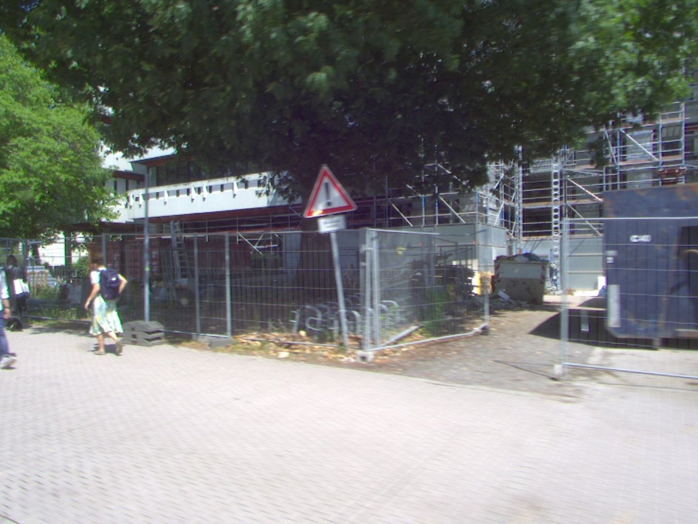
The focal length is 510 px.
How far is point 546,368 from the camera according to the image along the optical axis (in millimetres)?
7426

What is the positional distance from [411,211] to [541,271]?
1289cm

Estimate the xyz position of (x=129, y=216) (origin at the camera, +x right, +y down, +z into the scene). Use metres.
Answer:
(-18.17, -3.58, 42.35)

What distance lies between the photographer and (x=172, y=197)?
3975 centimetres

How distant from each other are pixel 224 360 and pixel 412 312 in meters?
4.10

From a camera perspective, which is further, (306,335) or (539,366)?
(306,335)

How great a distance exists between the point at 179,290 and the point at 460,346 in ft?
41.6

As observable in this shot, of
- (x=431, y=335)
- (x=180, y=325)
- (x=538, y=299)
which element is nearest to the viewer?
(x=431, y=335)

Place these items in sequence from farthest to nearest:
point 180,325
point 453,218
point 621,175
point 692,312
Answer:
point 621,175 > point 453,218 > point 180,325 > point 692,312

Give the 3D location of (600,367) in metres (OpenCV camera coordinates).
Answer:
(3.66, 1.48, 7.51)

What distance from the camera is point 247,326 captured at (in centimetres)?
1141

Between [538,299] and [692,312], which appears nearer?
[692,312]

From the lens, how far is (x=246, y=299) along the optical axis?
19148mm

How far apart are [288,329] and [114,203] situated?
3567 cm

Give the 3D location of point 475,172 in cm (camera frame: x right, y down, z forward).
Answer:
(458, -310, 1874)

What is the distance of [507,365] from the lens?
24.9 ft

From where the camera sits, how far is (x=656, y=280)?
8.61m

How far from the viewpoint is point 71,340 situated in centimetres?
950

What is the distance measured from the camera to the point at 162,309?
15.5 metres

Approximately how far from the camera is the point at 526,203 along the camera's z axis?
3792 cm

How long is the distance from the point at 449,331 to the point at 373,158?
227 inches

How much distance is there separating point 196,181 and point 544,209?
30.2 m

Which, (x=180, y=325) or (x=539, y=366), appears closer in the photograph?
(x=539, y=366)
